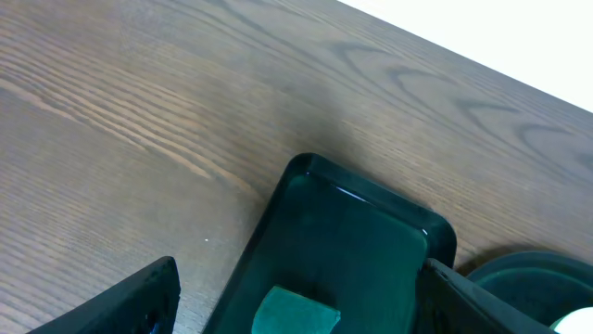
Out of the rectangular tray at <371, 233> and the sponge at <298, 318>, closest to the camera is the sponge.
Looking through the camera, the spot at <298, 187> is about 13 inches away.
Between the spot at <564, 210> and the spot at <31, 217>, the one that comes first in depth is the spot at <31, 217>.
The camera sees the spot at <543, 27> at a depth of 16 inches.
